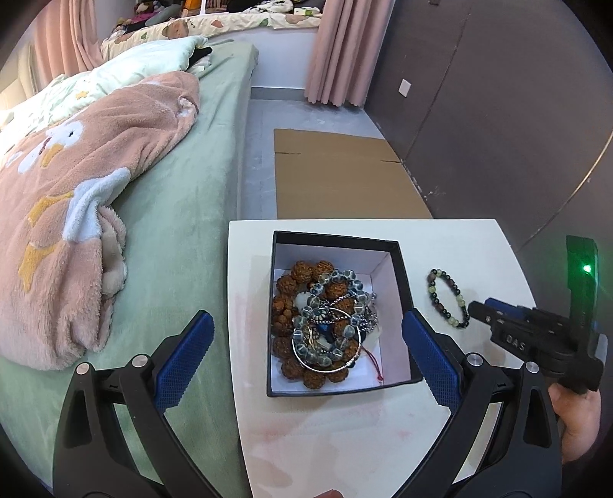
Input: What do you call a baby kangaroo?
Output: A joey
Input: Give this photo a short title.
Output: Box of jewellery beside a bed
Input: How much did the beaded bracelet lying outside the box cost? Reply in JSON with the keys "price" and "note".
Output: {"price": null, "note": "The photo doesn't show what the bracelet cost, so I can't tell."}
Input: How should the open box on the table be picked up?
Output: Grip it by its side walls and keep it level so nothing inside spills out.
Input: Need depth of the green sheet near 184,214 from the camera. (Unit: millimeters) Tell me briefly.
Output: 249 mm.
Input: Distance from camera: which is greater, pixel 486,303 or the white table near 440,245? Answer in a sentence.
Output: The farther one is the white table near 440,245.
